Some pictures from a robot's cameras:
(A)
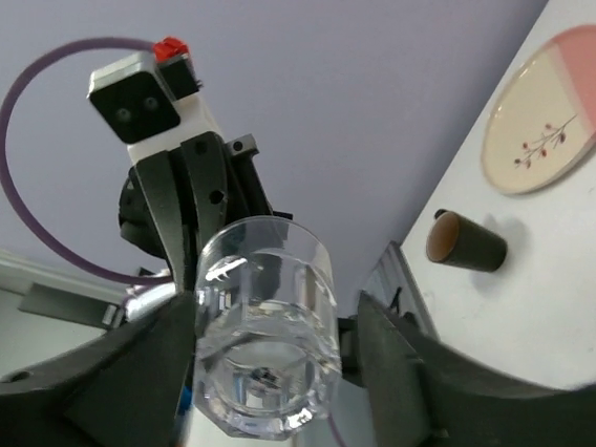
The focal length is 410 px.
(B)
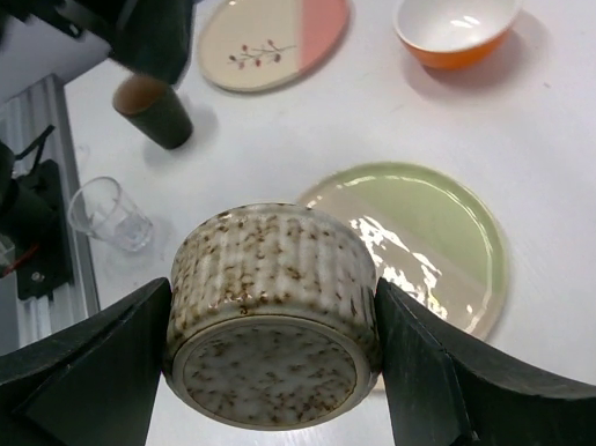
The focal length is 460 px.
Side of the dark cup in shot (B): left.
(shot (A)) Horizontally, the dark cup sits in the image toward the right.
